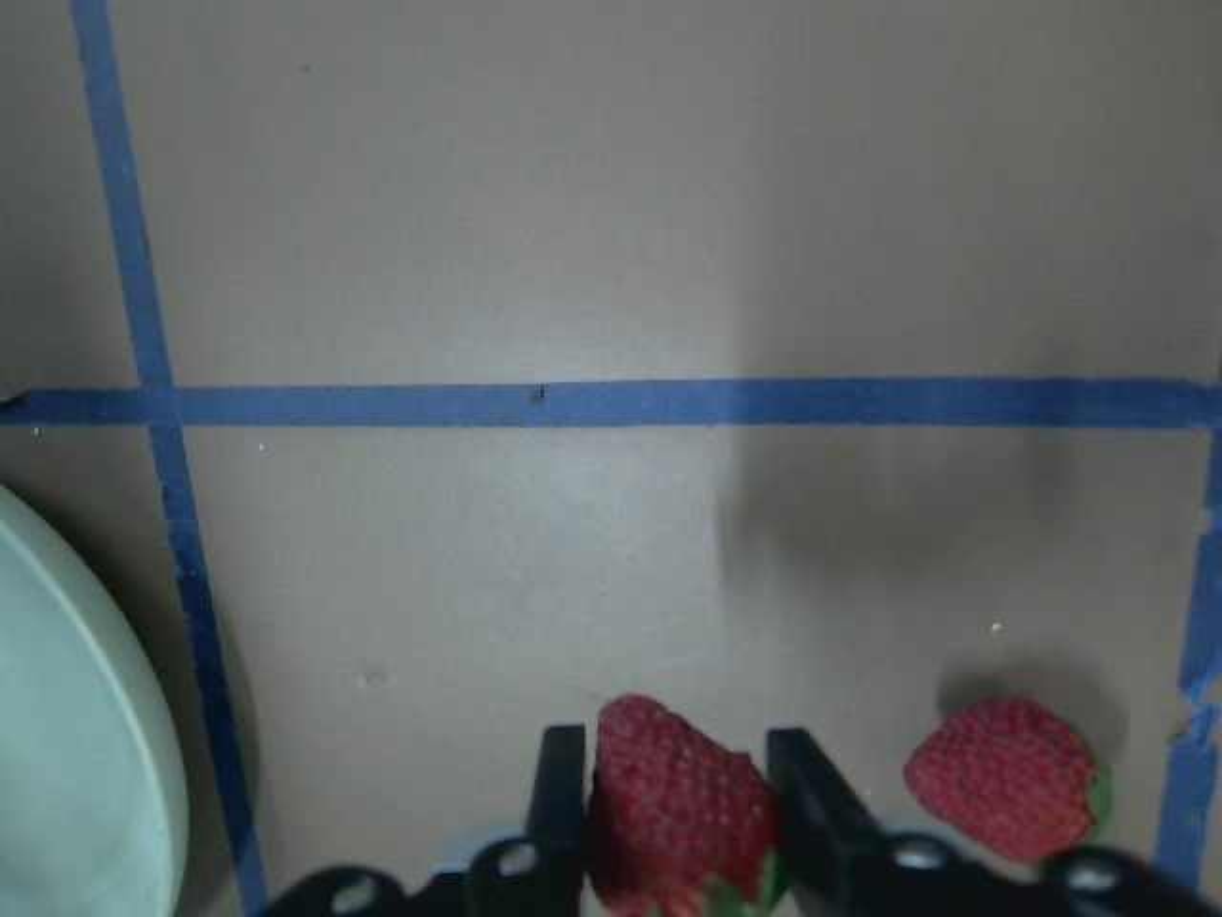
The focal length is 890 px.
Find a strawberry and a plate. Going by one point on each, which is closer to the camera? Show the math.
Strawberry: pixel (1007, 772), depth ≈ 16.8 cm
Plate: pixel (90, 759), depth ≈ 24.9 cm
Depths: 16.8 < 24.9
Closer: strawberry
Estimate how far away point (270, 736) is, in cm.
24.0
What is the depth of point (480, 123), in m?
0.182
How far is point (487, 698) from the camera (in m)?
0.221
